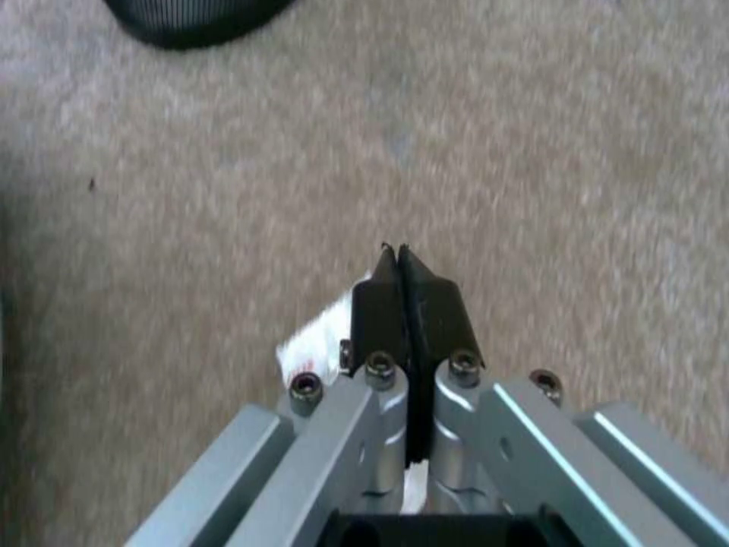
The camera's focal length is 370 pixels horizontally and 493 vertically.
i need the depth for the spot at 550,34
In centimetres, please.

23.5 cm

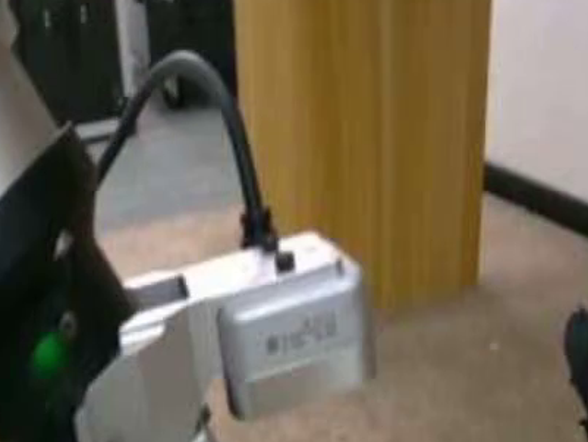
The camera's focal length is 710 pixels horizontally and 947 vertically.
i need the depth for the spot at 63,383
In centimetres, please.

15.4 cm

